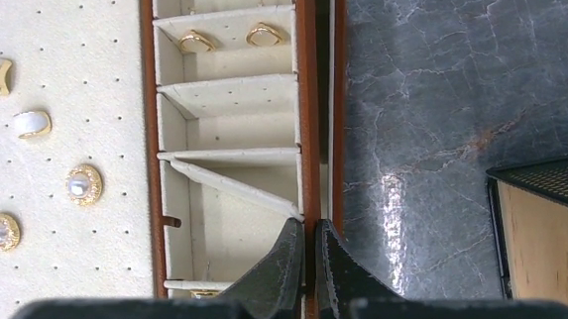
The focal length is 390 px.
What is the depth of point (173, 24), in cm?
13.9
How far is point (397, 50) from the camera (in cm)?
22.6
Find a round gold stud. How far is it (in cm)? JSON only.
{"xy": [84, 185], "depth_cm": 14.6}
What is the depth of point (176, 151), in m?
0.15
